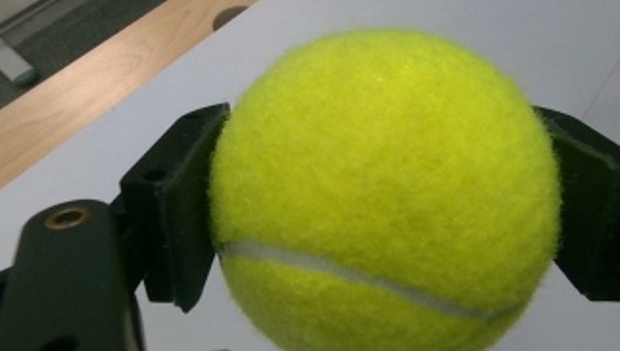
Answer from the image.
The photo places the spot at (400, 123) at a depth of 7 cm.
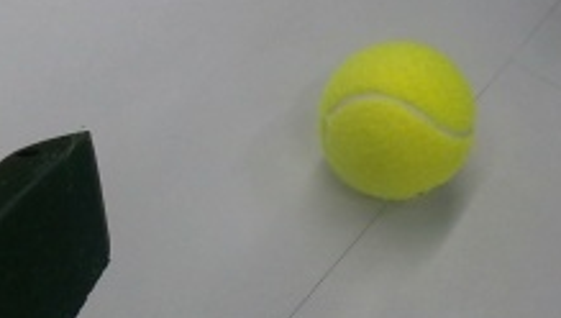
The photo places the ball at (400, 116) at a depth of 21 cm.
